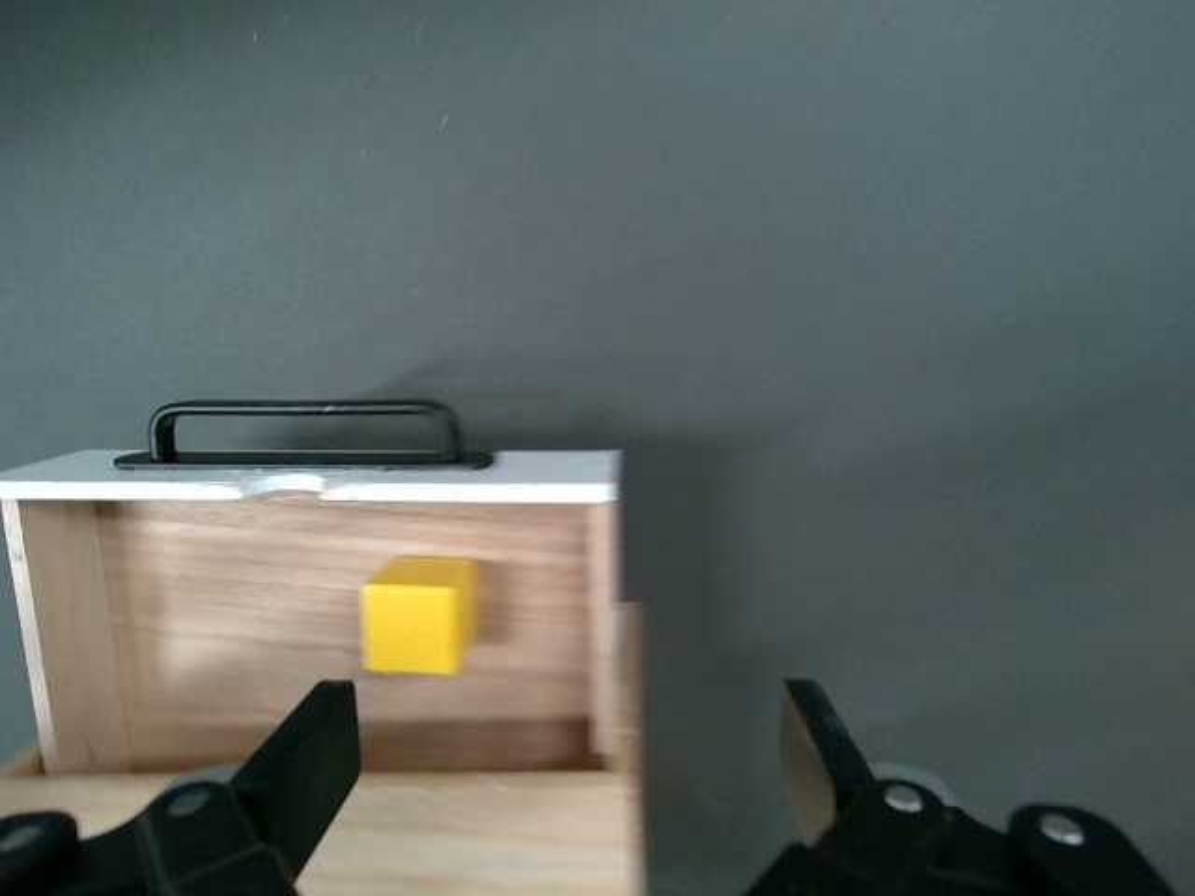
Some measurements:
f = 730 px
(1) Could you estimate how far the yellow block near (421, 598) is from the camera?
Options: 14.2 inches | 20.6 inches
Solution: 14.2 inches
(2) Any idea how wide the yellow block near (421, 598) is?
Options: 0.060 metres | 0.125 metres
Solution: 0.060 metres
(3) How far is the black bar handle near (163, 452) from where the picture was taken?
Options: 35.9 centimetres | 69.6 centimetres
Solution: 35.9 centimetres
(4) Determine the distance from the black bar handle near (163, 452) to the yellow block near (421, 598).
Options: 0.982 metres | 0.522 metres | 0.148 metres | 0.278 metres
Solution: 0.148 metres
